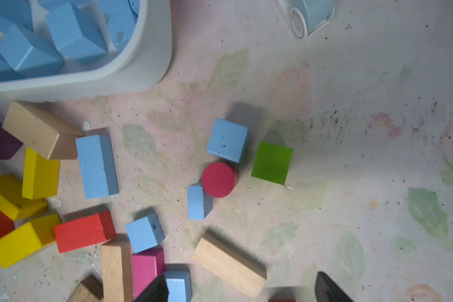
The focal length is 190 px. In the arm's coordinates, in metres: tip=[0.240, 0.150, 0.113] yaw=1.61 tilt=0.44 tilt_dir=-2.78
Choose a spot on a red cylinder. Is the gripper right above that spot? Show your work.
Red cylinder: at (218, 180)
Where the gripper would land: (252, 220)
Offset right in the picture ~ -0.027 m
Offset up in the picture ~ 0.041 m
Picture right, in the arm's axes = (cos(yaw), sin(yaw)) = (cos(1.61), sin(1.61)) = (-0.039, 0.999)
Picture up, in the arm's axes = (-sin(yaw), cos(yaw)) = (-0.999, -0.039)
Move = offset right * picture right + offset up * picture up = -0.027 * (-0.039, 0.999) + 0.041 * (-0.999, -0.039) = (-0.040, -0.029) m
Goal = tip + move = (0.240, 0.150) + (-0.040, -0.029) = (0.200, 0.121) m
Distance to move = sqrt((-0.040)**2 + (-0.029)**2) = 0.049 m
Lined up (within 0.02 m)? 0.049 >= 0.02, so no
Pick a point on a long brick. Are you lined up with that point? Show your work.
Long brick: at (96, 166)
Where the gripper would land: (252, 220)
Offset right in the picture ~ -0.160 m
Offset up in the picture ~ 0.050 m
Picture right, in the arm's axes = (cos(yaw), sin(yaw)) = (cos(1.61), sin(1.61)) = (-0.039, 0.999)
Picture up, in the arm's axes = (-sin(yaw), cos(yaw)) = (-0.999, -0.039)
Move = offset right * picture right + offset up * picture up = -0.160 * (-0.039, 0.999) + 0.050 * (-0.999, -0.039) = (-0.044, -0.162) m
Goal = tip + move = (0.240, 0.150) + (-0.044, -0.162) = (0.196, -0.012) m
Distance to move = sqrt((-0.044)**2 + (-0.162)**2) = 0.168 m
Lined up (within 0.02 m)? 0.168 >= 0.02, so no
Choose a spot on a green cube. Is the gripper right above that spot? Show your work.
Green cube: at (272, 162)
Where the gripper would land: (252, 220)
Offset right in the picture ~ 0.018 m
Offset up in the picture ~ 0.055 m
Picture right, in the arm's axes = (cos(yaw), sin(yaw)) = (cos(1.61), sin(1.61)) = (-0.039, 0.999)
Picture up, in the arm's axes = (-sin(yaw), cos(yaw)) = (-0.999, -0.039)
Move = offset right * picture right + offset up * picture up = 0.018 * (-0.039, 0.999) + 0.055 * (-0.999, -0.039) = (-0.056, 0.016) m
Goal = tip + move = (0.240, 0.150) + (-0.056, 0.016) = (0.184, 0.166) m
Distance to move = sqrt((-0.056)**2 + 0.016**2) = 0.058 m
Lined up (within 0.02 m)? 0.058 >= 0.02, so no
